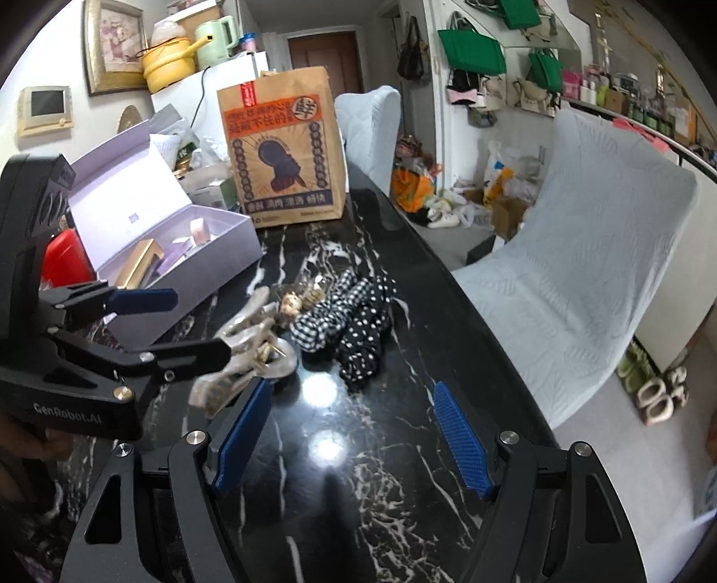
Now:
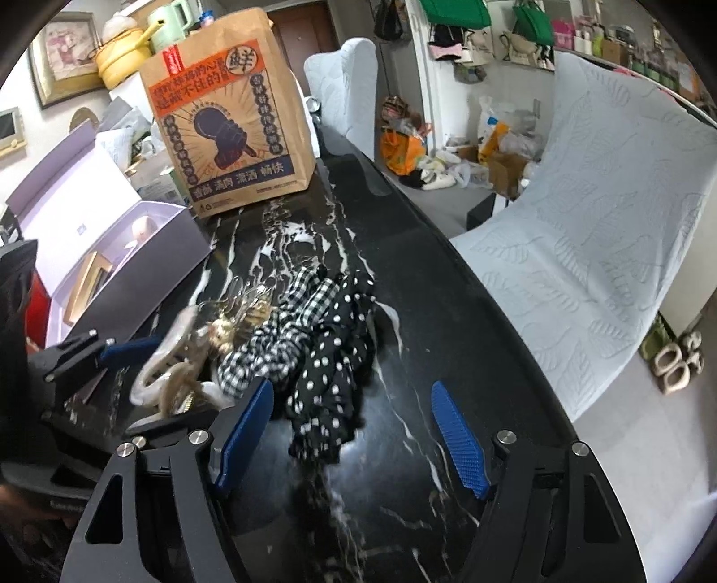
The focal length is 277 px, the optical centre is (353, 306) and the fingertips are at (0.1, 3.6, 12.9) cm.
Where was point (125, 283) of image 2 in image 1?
[192, 268]
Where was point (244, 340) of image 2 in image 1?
[308, 309]
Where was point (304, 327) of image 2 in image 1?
[349, 304]
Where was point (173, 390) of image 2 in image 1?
[255, 343]
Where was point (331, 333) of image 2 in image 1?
[368, 307]
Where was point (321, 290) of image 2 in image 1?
[360, 285]
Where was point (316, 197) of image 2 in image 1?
[347, 225]
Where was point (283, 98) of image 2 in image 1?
[332, 145]
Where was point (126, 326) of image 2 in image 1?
[185, 303]
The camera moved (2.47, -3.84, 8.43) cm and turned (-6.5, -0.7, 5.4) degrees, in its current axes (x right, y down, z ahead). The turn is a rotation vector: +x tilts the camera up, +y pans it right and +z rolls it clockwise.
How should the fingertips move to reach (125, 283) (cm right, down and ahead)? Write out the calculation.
Same point in image 1: (192, 268)
Lens distortion: too large to triangulate
Depth ≈ 18.7 cm
Right of the camera ≈ -20.6 cm
Down from the camera ≈ -2.1 cm
From the fingertips = (right, down, depth) − fingertips = (-20.6, -2.1, 18.7) − (0.1, 3.6, 12.9) = (-20.7, -5.7, 5.8) cm
If I closed now, would that point be between the fingertips? no
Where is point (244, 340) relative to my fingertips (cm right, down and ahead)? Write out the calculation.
Same point in image 1: (308, 309)
Lens distortion: too large to triangulate
Depth ≈ 14.5 cm
Right of the camera ≈ -6.0 cm
Down from the camera ≈ 1.9 cm
From the fingertips = (right, down, depth) − fingertips = (-6.0, 1.9, 14.5) − (0.1, 3.6, 12.9) = (-6.1, -1.7, 1.6) cm
If I closed now, would that point be between the fingertips? no
